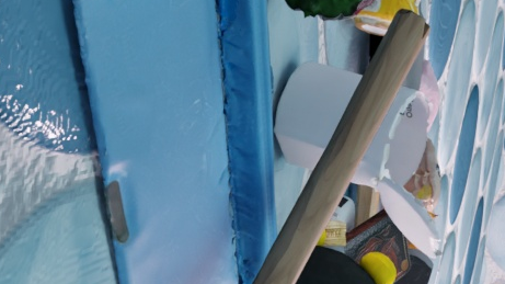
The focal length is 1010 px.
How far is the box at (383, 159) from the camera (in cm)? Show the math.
Edges: (274, 124), (440, 236)
Real size ~ 14.2 cm
Size in pixels = sqrt((440 - 274)**2 + (236 - 124)**2) = 200 px
Depth = focal length * real size / size in pixels = 1010 * 14.2 / 200 = 71.7 cm
